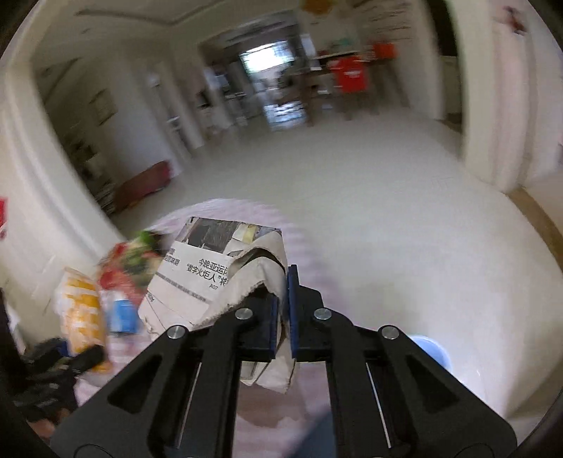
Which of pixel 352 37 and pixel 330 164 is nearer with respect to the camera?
pixel 330 164

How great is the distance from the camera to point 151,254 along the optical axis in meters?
0.338

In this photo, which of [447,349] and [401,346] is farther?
[447,349]

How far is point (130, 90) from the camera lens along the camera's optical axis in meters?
2.217

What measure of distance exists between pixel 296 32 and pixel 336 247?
5086 millimetres

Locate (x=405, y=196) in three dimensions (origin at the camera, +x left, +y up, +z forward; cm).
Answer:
(-81.3, 20.3, 126.0)

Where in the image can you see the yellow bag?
(83, 317)

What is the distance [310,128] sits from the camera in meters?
2.684

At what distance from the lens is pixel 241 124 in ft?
13.944

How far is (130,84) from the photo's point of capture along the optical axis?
214.7 cm

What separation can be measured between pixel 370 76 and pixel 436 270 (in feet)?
11.608

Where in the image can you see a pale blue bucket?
(428, 349)

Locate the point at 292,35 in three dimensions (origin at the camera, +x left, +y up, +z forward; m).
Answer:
(-0.234, 4.488, 3.564)

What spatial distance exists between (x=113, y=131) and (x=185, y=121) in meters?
1.516

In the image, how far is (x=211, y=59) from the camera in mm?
3690

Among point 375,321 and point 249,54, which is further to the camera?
point 249,54

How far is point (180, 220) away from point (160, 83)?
4.308 meters

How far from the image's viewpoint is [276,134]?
2909 mm

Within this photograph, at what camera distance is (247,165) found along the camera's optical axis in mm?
2416
